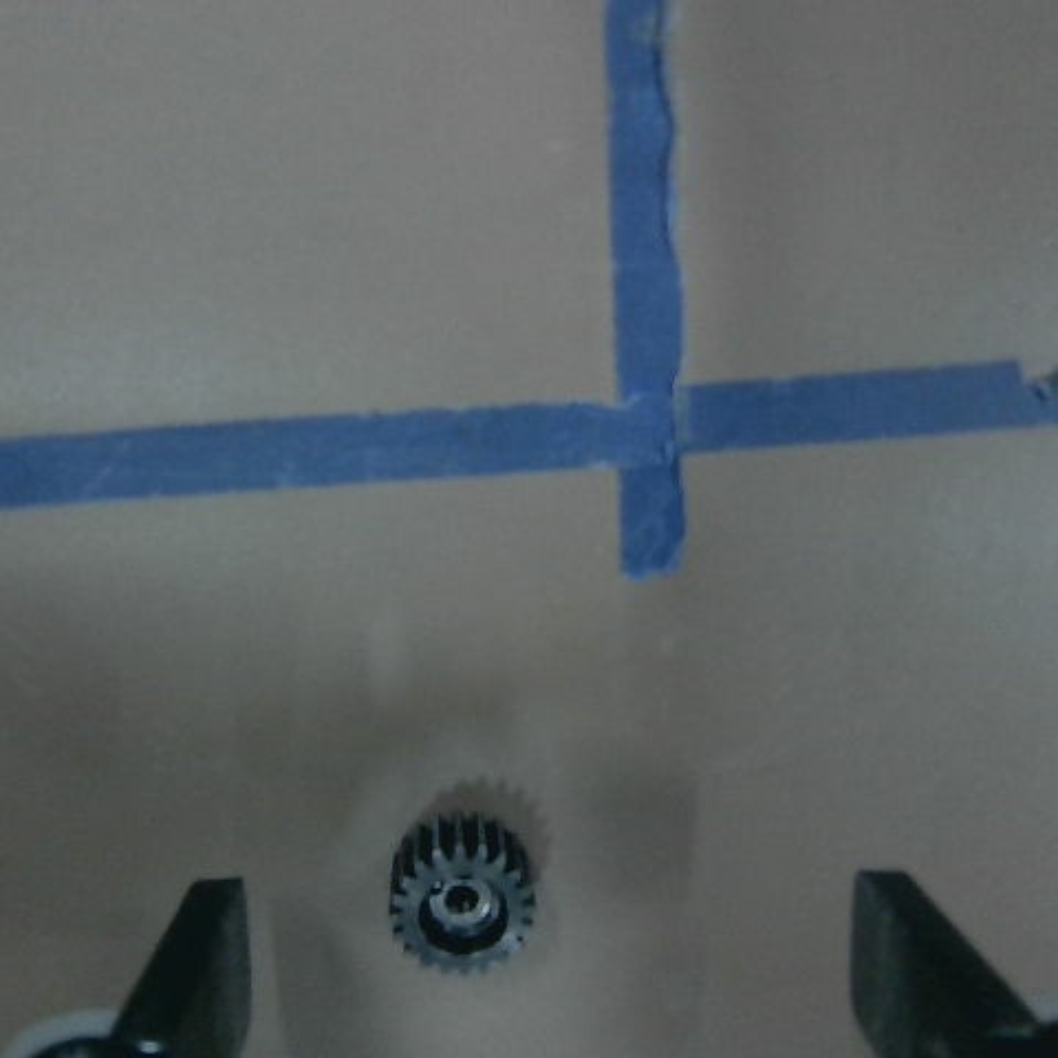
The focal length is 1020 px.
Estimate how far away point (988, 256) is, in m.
0.146
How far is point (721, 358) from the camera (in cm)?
14.7
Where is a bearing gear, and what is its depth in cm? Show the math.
Location: (461, 876)
Opposite edges: (462, 814), (462, 970)
Span in the image = 970 − 814 = 156 px
Real span ≈ 2.4 cm
Depth = focal length × real span / span in the image = 1020 × 2.4 / 156 = 15.7 cm
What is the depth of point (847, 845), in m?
0.165
